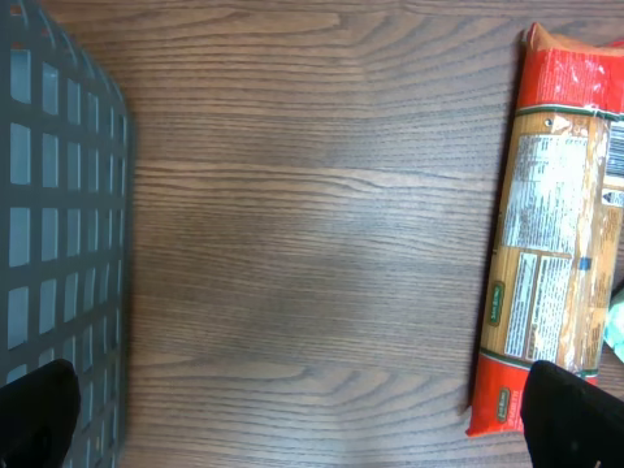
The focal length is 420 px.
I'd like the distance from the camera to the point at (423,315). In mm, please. 345 millimetres
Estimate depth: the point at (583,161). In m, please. 0.298 metres
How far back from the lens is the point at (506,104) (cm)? 33.5 centimetres
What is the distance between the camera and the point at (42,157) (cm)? 21.5 centimetres
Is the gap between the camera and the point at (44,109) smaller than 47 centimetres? Yes
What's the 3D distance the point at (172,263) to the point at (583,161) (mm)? 320 millimetres
